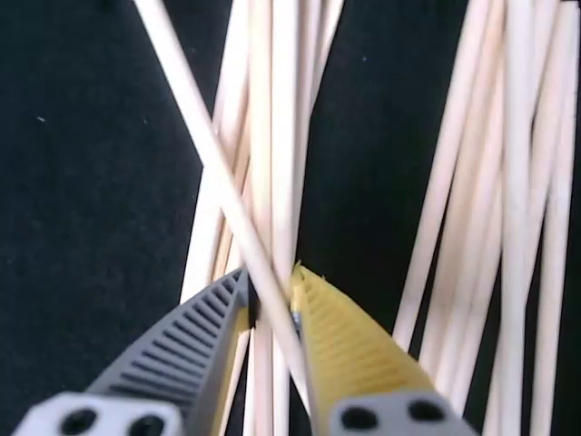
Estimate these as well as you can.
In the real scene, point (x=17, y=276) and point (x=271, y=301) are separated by 0.085 metres, point to point.
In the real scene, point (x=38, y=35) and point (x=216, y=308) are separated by 0.089 metres, point to point.
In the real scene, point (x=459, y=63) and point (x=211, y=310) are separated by 0.091 metres, point to point.
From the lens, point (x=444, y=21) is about 0.108 metres away.
